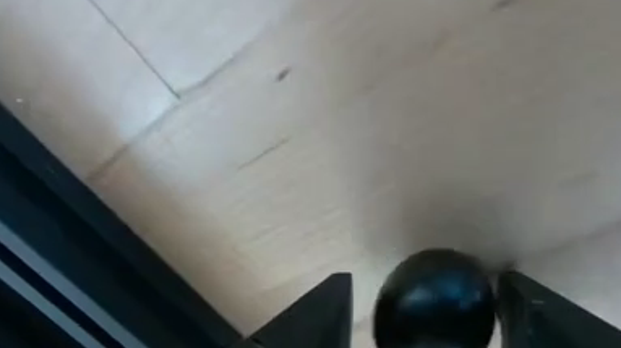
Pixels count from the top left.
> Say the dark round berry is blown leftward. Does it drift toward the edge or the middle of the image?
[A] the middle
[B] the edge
A
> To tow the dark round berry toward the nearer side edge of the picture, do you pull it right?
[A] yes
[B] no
A
